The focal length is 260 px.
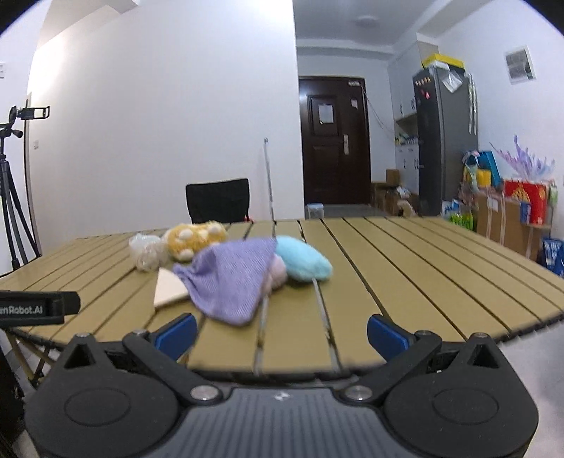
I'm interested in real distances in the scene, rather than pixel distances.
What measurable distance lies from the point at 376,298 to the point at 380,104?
14.374 feet

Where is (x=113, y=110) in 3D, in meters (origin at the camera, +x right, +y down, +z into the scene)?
(-1.403, -1.190, 1.578)

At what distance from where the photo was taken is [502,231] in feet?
4.43

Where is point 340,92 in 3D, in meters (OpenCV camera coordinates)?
(0.908, -2.588, 3.536)

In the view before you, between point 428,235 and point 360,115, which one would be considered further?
point 360,115

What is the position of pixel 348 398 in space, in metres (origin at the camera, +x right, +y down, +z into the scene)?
(0.016, 0.035, 0.055)

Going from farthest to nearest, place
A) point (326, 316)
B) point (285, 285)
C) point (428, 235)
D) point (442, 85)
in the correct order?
point (442, 85) > point (428, 235) > point (285, 285) > point (326, 316)

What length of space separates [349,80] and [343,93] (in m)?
0.27

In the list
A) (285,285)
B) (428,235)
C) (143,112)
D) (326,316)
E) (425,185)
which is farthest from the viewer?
(425,185)

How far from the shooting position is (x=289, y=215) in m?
1.86

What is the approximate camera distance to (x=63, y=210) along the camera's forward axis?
6.003 feet

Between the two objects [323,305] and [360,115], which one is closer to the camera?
[323,305]

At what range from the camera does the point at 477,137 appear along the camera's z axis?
2033mm

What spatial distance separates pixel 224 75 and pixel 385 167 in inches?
123.42

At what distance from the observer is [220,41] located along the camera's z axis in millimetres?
1440

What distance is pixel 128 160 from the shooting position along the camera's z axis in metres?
1.72

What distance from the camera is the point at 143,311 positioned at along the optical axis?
26.1cm

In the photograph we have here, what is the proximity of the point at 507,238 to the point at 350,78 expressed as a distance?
3.50m

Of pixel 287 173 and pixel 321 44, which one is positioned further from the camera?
pixel 321 44

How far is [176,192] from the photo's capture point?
1.81m

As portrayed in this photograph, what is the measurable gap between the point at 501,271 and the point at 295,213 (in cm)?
161.5

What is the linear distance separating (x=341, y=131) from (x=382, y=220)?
12.012 feet

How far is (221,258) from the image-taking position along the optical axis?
0.26 metres
